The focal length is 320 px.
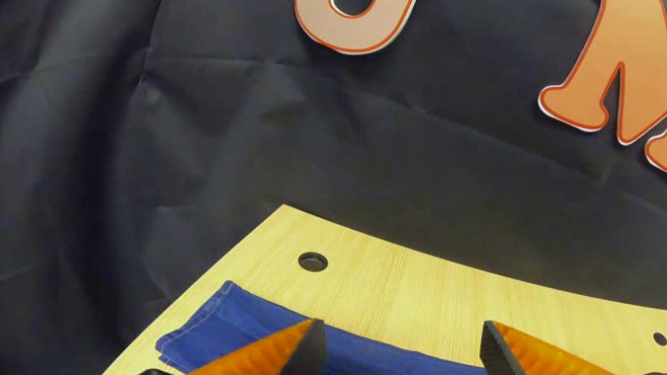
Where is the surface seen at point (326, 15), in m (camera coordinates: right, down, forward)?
(-0.031, -0.346, 0.489)

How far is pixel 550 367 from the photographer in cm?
7.8

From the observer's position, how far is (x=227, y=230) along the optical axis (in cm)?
81.8

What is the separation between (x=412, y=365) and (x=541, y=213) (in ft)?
1.33

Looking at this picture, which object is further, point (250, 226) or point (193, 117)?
point (250, 226)

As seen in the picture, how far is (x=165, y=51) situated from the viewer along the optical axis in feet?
1.92

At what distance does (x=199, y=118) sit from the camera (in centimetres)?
68.8

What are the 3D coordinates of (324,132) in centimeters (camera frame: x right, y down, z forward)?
(-2.1, -12.6, 63.6)

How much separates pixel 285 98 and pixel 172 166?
351mm

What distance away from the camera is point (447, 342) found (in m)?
0.45

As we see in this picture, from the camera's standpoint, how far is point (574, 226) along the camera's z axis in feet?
1.61

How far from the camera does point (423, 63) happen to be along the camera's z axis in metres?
0.47

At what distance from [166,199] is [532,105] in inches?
33.12

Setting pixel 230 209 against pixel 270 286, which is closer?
pixel 270 286

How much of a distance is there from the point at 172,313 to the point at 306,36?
590mm

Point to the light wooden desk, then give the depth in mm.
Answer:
(407, 285), 589 mm

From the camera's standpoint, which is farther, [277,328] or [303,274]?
[303,274]

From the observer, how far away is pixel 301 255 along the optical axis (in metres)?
0.63
